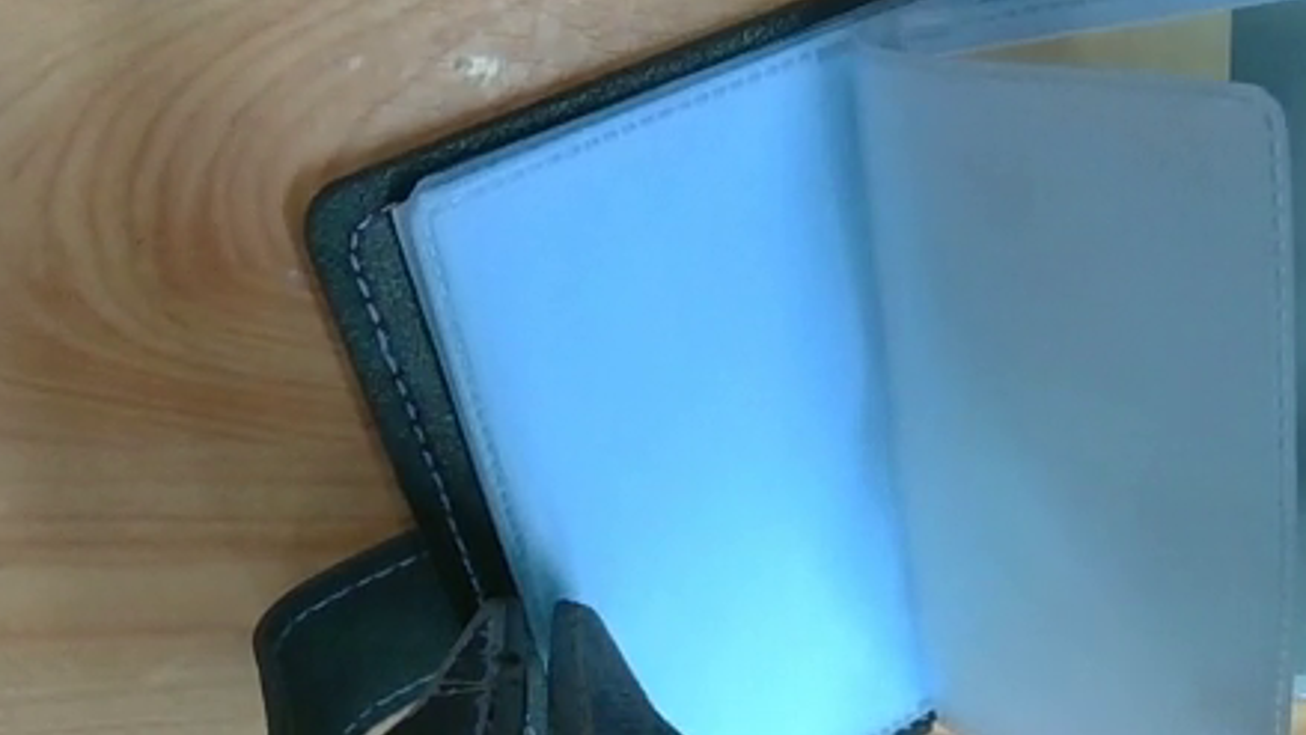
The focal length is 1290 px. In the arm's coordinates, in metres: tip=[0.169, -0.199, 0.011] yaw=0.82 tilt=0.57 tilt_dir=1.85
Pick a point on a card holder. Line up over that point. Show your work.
Card holder: at (641, 462)
Spot straight below the gripper: (517, 597)
Gap right in the image ≈ 0.011 m
Gap up in the image ≈ 0.020 m
Image right, in the arm's axes = (cos(yaw), sin(yaw)) = (cos(0.82), sin(0.82)) = (0.682, 0.731)
Image up, in the arm's axes = (-sin(yaw), cos(yaw)) = (-0.731, 0.682)
Move = gap right × image right + gap up × image up = 0.011 × (0.682, 0.731) + 0.020 × (-0.731, 0.682) = (-0.007, 0.022) m
Goal = tip + move = (0.169, -0.199) + (-0.007, 0.022) = (0.162, -0.177) m
Length of the move = √((-0.007)² + 0.022²) = 0.023 m
Lined up to begin with (within 0.02 m)? 0.023 ≥ 0.02, so no
